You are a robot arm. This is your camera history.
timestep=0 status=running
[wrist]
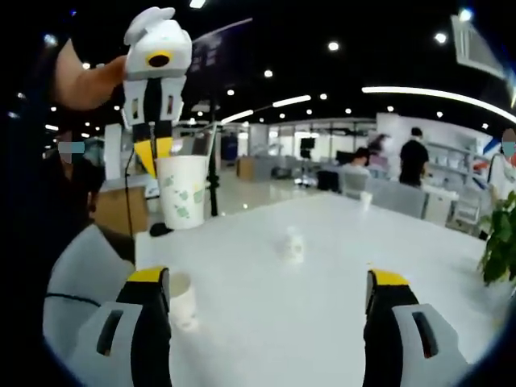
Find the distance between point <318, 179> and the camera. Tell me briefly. I'd say 4.72 meters.
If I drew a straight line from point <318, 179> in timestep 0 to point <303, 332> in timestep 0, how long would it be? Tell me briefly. I get 4.78 meters.
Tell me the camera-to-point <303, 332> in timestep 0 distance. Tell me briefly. It's roughly 0.22 meters from the lens.
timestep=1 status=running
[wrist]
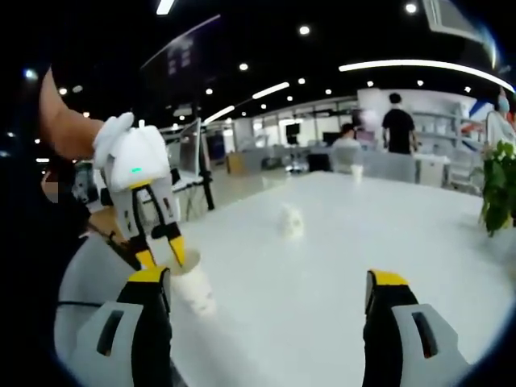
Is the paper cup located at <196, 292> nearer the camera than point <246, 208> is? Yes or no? yes
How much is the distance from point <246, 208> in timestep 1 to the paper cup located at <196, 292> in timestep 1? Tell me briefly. About 0.50 meters, straight-line.
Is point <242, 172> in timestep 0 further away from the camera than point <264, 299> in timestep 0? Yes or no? yes
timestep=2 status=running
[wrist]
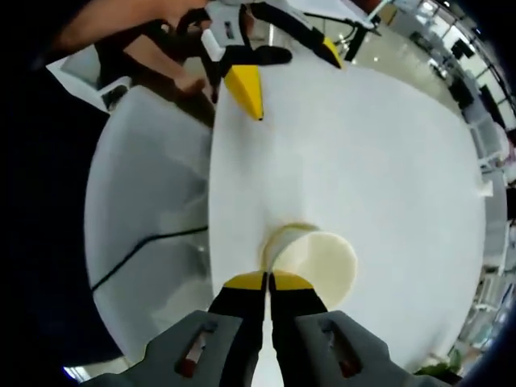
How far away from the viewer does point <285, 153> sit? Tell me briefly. 0.27 meters from the camera.
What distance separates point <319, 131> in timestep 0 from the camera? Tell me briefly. Maybe 5.33 meters.
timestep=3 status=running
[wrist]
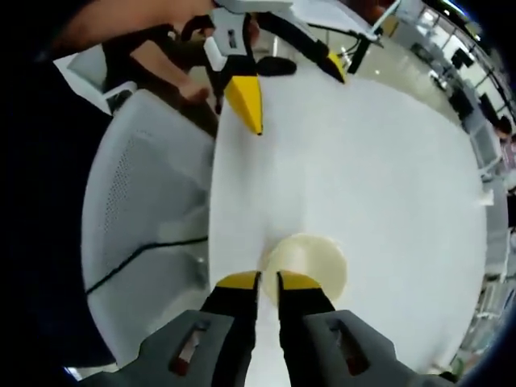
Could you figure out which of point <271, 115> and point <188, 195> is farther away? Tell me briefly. It's point <271, 115>.
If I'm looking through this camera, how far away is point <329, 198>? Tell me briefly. Around 0.26 meters.
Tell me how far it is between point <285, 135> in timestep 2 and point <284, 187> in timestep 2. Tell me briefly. The distance is about 0.09 meters.
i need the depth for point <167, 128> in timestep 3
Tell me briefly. Around 0.20 meters.
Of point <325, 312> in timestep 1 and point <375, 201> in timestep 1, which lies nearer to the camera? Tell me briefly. Point <325, 312> in timestep 1 is closer.
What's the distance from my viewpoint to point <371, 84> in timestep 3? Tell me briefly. It's 0.34 meters away.
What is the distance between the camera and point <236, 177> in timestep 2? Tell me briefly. Point <236, 177> in timestep 2 sits about 0.27 meters away.
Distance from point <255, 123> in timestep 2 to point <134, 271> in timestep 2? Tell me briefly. About 0.30 meters apart.
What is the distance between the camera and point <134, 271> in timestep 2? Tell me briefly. Around 0.16 meters.
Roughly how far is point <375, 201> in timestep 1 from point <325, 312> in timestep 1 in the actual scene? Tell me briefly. Close to 0.54 meters.
